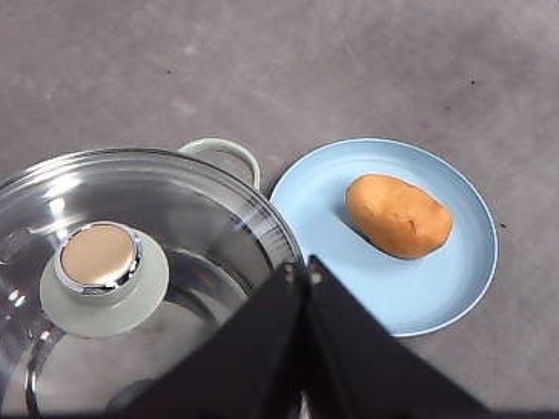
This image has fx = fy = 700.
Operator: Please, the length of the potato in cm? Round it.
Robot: 9 cm.
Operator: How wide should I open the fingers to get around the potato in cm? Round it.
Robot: 6 cm.
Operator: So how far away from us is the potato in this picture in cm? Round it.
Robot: 58 cm.
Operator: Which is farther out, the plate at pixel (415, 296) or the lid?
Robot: The plate.
